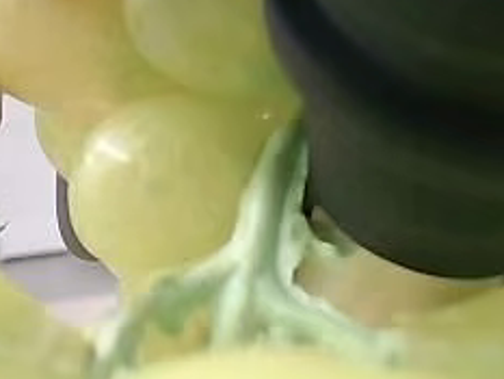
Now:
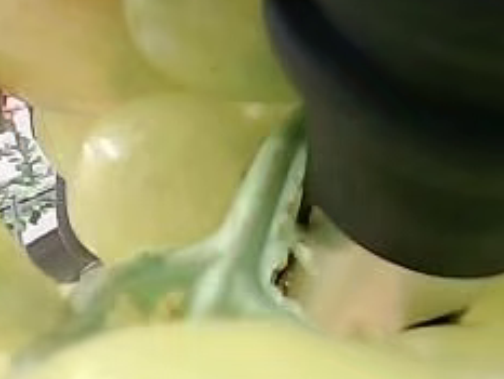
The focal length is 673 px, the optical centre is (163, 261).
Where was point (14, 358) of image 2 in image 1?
moved
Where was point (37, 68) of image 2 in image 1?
moved
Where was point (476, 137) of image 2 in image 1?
on the gripper
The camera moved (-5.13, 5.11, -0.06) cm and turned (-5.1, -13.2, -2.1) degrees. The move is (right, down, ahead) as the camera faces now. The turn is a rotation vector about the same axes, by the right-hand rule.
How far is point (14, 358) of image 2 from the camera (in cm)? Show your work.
In image 1: it moved, so can't triangulate
Depth ≈ 7.2 cm
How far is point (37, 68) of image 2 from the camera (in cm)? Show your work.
In image 1: it moved, so can't triangulate
Depth ≈ 8.8 cm
